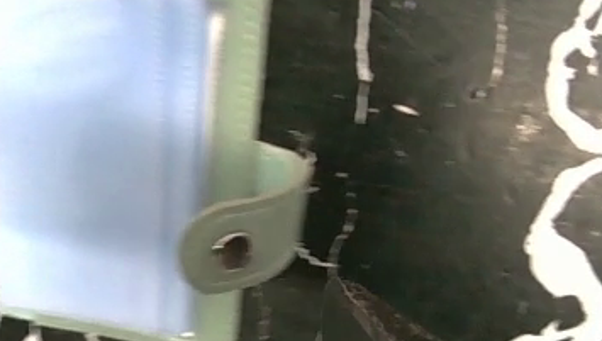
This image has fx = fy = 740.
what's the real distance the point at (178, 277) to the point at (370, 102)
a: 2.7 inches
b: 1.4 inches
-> a: 2.7 inches
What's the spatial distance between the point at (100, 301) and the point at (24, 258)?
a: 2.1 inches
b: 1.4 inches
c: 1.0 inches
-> c: 1.0 inches
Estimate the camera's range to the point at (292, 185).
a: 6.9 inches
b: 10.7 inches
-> a: 6.9 inches
